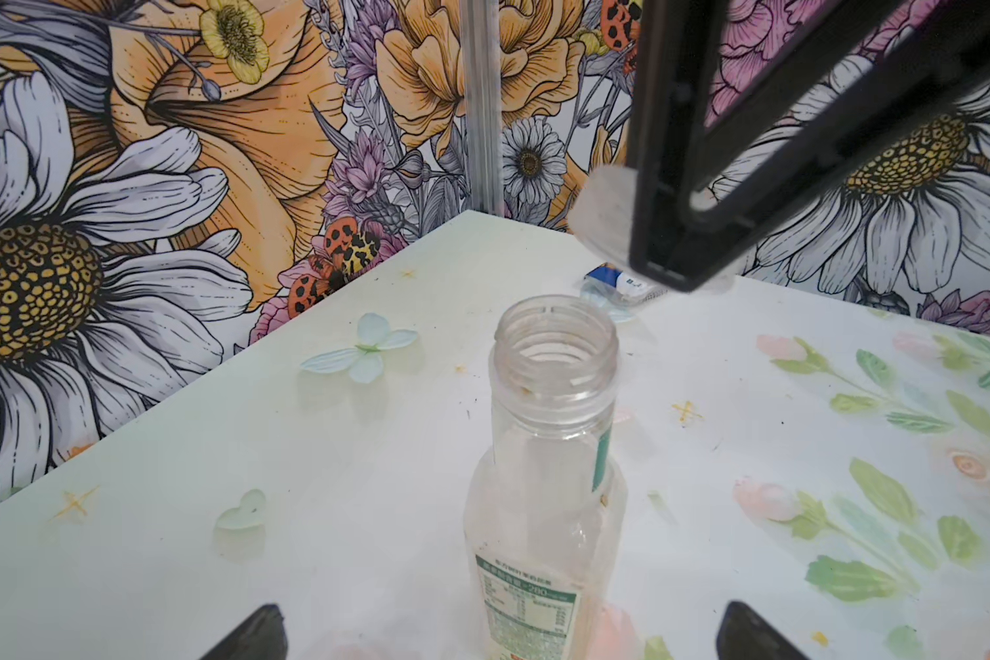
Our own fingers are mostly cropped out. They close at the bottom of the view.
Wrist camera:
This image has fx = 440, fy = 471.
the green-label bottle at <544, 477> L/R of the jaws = Right
